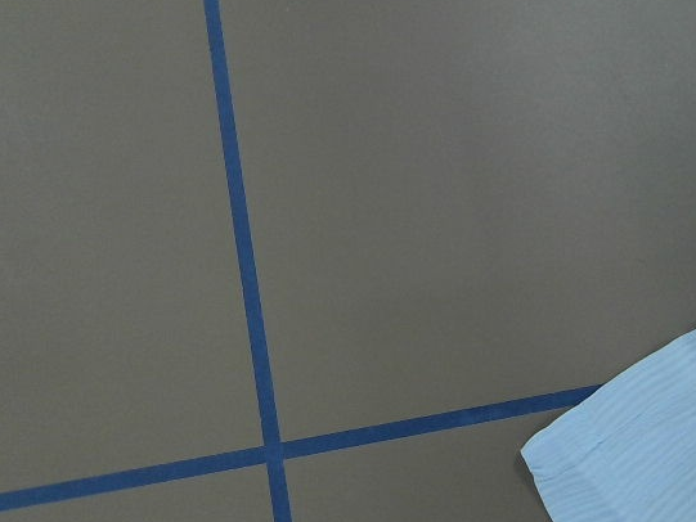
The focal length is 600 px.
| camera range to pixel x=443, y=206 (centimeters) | 39.5 |
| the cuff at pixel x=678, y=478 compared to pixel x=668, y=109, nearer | cuff at pixel x=678, y=478 |
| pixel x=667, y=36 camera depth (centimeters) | 43.6 |
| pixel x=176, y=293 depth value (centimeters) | 37.3 |
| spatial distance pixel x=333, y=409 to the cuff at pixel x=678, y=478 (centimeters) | 21.7 |
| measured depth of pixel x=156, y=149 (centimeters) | 39.5 |
